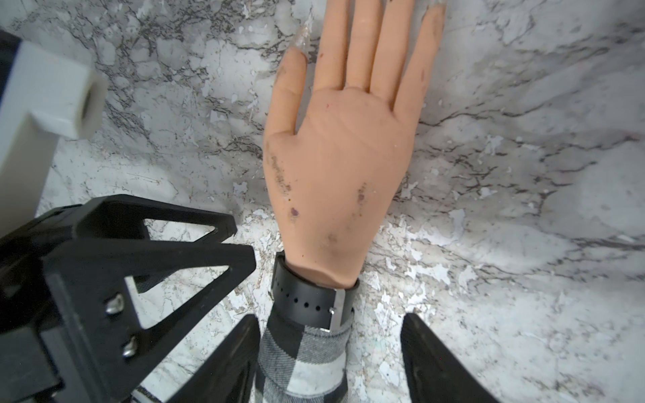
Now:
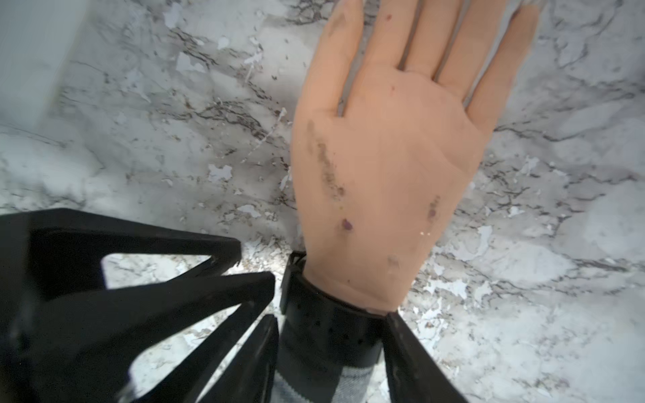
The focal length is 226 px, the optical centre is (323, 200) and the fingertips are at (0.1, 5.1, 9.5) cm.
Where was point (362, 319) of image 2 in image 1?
[316, 289]
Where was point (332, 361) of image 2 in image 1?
[297, 321]
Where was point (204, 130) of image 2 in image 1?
[228, 159]
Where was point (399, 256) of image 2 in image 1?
[337, 235]
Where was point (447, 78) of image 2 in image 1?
[373, 86]
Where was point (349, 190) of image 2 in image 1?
[294, 186]
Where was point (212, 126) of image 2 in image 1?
[233, 156]
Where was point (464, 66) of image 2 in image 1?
[385, 75]
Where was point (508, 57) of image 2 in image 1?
[419, 56]
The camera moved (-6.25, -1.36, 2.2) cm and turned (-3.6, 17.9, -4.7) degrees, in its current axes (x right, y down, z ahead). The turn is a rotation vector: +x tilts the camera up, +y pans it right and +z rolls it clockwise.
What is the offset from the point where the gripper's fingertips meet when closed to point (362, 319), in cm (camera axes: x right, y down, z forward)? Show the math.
Match in image 1: (316, 289)
Lens distortion: small
Corrected for the turn = (316, 289) rotated by (3.6, -17.9, 4.7) degrees = (236, 274)
Disparity in x = 236 - 362 = -126 px
Pixels from centre = 236 - 323 = -87 px
Depth = (focal length * move right - pixels from centre * move ahead) / disparity = (226 * (-6.25) - (-87) * 2.2) / (-126) = (-1412.5 - (-191.4)) / (-126) = -1221.1 / (-126) = 9.7 cm
Right of the camera: about 1.7 cm
Down from the camera: about 4.8 cm
From the fingertips = (right, down, depth) - fingertips = (1.7, 4.8, 9.7) - (0.1, 5.1, 9.5) = (1.6, -0.3, 0.2) cm
If I closed now, would that point be between the fingertips? yes
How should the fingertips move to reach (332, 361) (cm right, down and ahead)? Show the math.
Match in image 1: (297, 321)
Lens distortion: small
Corrected for the turn = (297, 321) rotated by (3.6, -17.9, 4.7) degrees = (212, 308)
Disparity in x = 212 - 332 = -120 px
Pixels from centre = 212 - 323 = -111 px
Depth = (focal length * move right - pixels from centre * move ahead) / disparity = (226 * (-6.25) - (-111) * 2.2) / (-120) = (-1412.5 - (-244.2)) / (-120) = -1168.3 / (-120) = 9.7 cm
Right of the camera: about 0.4 cm
Down from the camera: about 6.5 cm
From the fingertips = (right, down, depth) - fingertips = (0.4, 6.5, 9.7) - (0.1, 5.1, 9.5) = (0.3, 1.4, 0.2) cm
If I closed now, would that point be between the fingertips? maybe
